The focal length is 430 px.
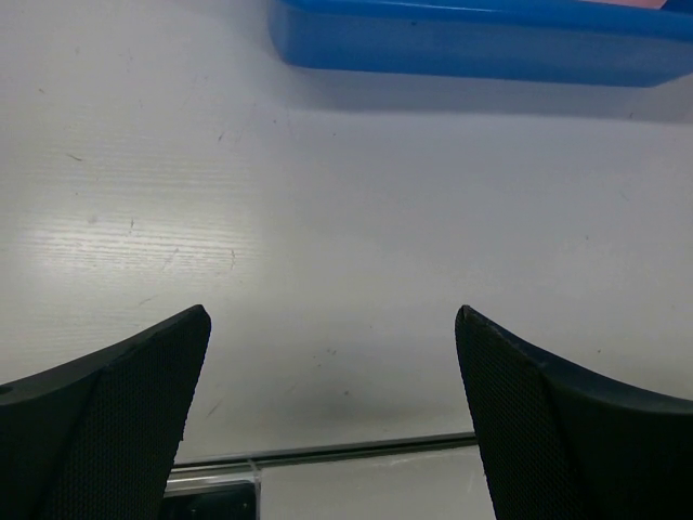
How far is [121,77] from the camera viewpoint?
0.348 metres

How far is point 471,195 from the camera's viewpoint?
425 millimetres

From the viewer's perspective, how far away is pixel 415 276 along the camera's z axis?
40.4 cm

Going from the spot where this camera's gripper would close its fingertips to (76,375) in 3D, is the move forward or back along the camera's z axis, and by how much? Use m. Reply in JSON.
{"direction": "back", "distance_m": 0.064}

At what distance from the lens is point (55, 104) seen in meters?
0.334

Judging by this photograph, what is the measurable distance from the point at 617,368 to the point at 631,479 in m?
0.485

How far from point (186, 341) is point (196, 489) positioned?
0.914ft

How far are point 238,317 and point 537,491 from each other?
0.306 m

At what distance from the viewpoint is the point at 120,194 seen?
34.2 cm

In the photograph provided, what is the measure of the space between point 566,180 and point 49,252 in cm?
49.4

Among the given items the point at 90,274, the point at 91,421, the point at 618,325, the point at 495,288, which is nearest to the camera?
the point at 91,421

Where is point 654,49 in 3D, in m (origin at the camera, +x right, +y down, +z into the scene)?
(0.270, -0.188, 0.369)

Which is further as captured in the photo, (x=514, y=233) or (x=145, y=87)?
(x=514, y=233)

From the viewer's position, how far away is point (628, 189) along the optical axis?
0.480 metres

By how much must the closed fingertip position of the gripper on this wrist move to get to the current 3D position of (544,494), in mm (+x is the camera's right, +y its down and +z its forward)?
(44, 28, -68)

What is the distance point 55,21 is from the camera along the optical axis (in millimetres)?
338

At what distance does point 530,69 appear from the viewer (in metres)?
0.416

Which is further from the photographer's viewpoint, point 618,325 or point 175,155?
point 618,325

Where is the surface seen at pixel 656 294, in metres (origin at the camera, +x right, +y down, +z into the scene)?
(0.355, 0.034, 0.481)

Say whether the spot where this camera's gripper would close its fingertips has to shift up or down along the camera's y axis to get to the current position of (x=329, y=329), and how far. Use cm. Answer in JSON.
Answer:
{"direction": "down", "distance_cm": 4.2}

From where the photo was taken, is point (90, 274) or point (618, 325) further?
point (618, 325)

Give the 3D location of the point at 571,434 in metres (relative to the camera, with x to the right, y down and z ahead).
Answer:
(0.037, 0.028, 0.070)

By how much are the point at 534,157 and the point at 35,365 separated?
0.493 m

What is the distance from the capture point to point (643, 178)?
486mm

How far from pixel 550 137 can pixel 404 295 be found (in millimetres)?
241

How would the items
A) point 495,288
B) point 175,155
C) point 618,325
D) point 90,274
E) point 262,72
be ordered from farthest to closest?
point 618,325, point 495,288, point 262,72, point 175,155, point 90,274

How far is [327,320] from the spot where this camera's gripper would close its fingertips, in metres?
0.233
